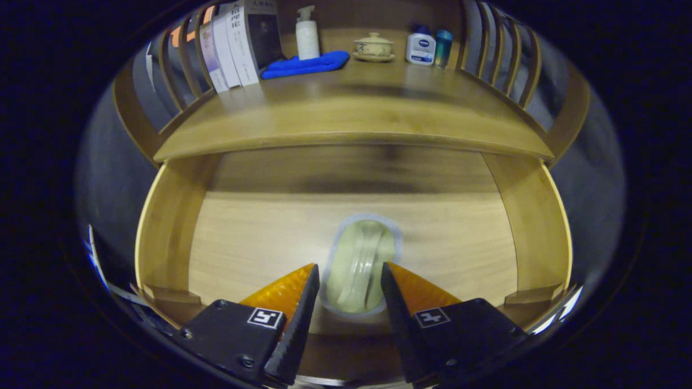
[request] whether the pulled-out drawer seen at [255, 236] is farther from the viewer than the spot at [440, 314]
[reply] Yes.
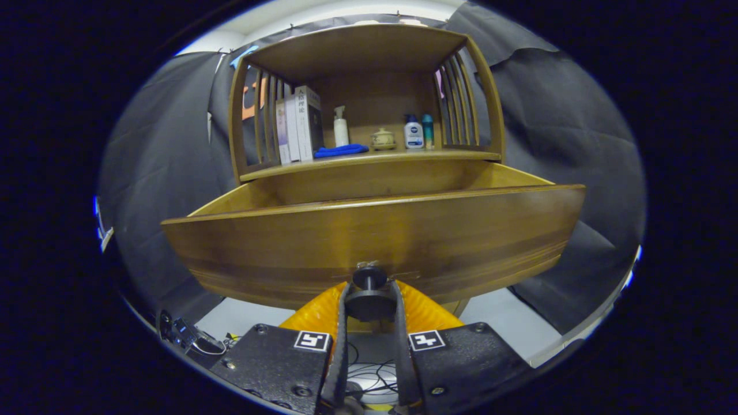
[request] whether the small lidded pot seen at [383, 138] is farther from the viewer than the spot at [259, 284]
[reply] Yes.
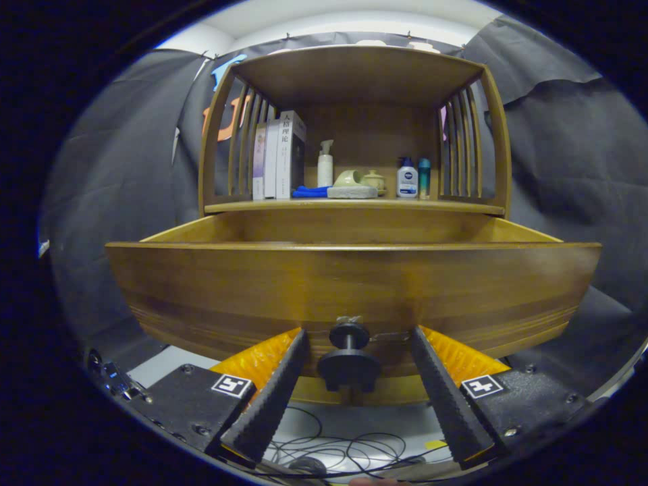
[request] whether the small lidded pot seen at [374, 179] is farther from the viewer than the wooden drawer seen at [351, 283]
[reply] Yes.
